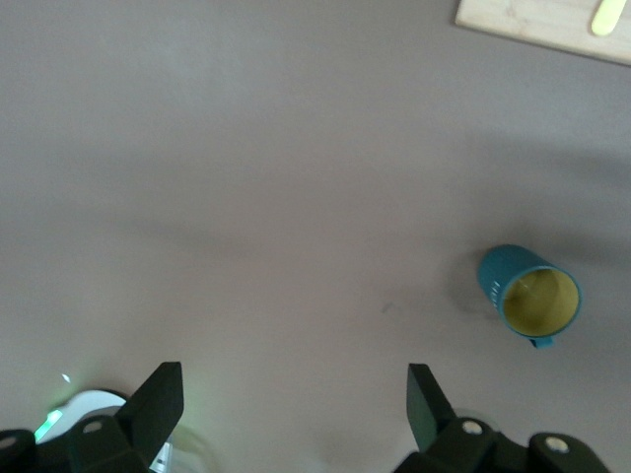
How far off is pixel [343, 316] from whoever took this picture, in centimeters? Tell me briefly.
Roughly 53.2cm.
I'd like the distance from the camera to pixel [260, 15]. (Unit: centimeters) Tell me briefly.
Maybe 44.4cm.
Could you tell me how far apart pixel [512, 140] and pixel [260, 15] really are, in centimeters? Tell me briefly.
Somewhere around 33.1cm.
Compute the depth of pixel [235, 380] in camera coordinates. (Unit: centimeters) Tell me briefly.
Around 57.8cm.
